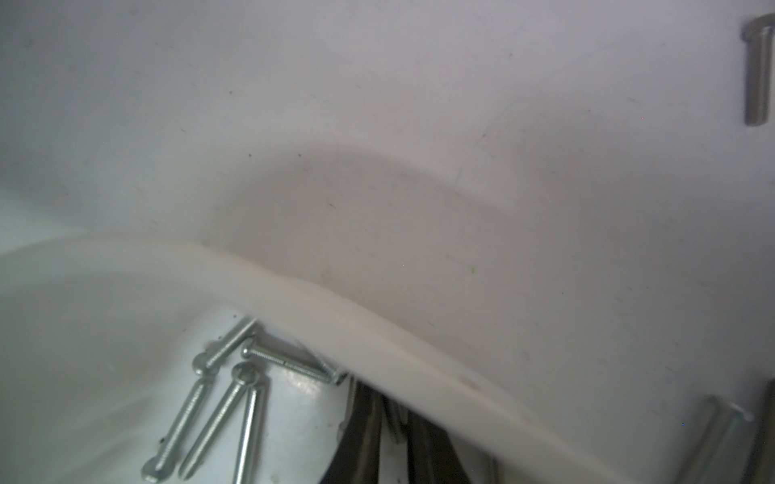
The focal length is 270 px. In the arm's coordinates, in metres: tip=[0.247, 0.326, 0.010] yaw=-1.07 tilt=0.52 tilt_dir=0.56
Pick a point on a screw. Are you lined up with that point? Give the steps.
Screw: at (160, 466)
Spot straight below the gripper: (388, 396)
Gap right in the image: about -0.081 m
Gap up in the image: about -0.024 m
Image right, in the arm's axes = (cos(yaw), sin(yaw)) = (cos(-1.07), sin(-1.07)) = (0.480, -0.877)
Image up, in the arm's axes = (-sin(yaw), cos(yaw)) = (0.877, 0.480)
Move = gap right * image right + gap up * image up = -0.081 * (0.480, -0.877) + (-0.024) * (0.877, 0.480) = (-0.060, 0.060) m
Target = tip + move = (0.247, 0.326) + (-0.060, 0.060) = (0.187, 0.386) m
Distance to move = sqrt((-0.060)^2 + 0.060^2) = 0.085 m
Lined up (within 0.02 m)? 0.085 >= 0.02, so no
